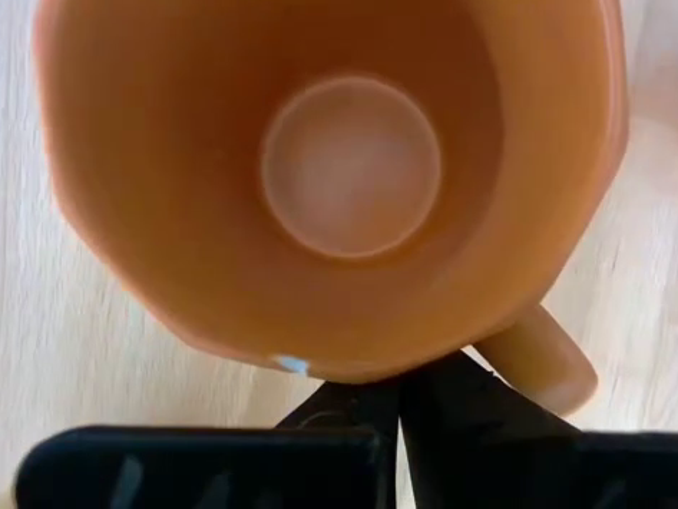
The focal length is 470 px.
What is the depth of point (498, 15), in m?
0.094
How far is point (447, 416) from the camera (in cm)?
6.5
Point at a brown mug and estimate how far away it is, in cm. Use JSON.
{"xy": [337, 152], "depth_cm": 14.9}
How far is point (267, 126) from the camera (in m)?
0.146
